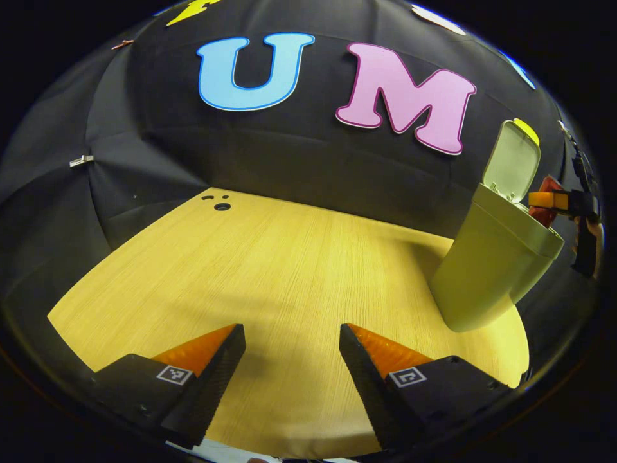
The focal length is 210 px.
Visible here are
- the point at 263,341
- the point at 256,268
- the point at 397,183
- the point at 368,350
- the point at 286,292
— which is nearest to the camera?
the point at 368,350

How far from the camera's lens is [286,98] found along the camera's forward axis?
17.04 inches

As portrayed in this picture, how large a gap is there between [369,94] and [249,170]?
17.28 inches

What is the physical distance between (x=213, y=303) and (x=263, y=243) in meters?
0.215

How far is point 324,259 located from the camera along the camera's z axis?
0.467 m

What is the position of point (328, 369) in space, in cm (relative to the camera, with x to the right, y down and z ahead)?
(3.3, 22.4, 23.4)

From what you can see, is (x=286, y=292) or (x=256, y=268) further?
(x=256, y=268)

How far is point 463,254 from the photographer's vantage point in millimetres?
327

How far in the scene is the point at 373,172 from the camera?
544 mm

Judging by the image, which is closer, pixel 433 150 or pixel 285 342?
pixel 285 342

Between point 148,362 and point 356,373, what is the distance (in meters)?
0.120

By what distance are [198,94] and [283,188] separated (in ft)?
1.480

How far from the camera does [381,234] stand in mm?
615

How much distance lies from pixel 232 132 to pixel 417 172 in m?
0.549

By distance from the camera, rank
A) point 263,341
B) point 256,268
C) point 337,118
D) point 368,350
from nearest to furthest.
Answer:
point 368,350 → point 263,341 → point 256,268 → point 337,118

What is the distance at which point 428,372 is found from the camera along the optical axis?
0.063 m

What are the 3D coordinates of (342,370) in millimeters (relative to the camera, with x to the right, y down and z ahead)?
(56, 228, 234)

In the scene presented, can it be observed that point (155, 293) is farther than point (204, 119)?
No

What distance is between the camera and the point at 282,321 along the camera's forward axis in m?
0.303

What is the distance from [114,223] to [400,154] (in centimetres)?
98.5

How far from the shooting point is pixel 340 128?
0.477 m

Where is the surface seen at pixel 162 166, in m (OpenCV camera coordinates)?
(-0.519, -0.277, 0.572)

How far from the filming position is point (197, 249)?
417 mm
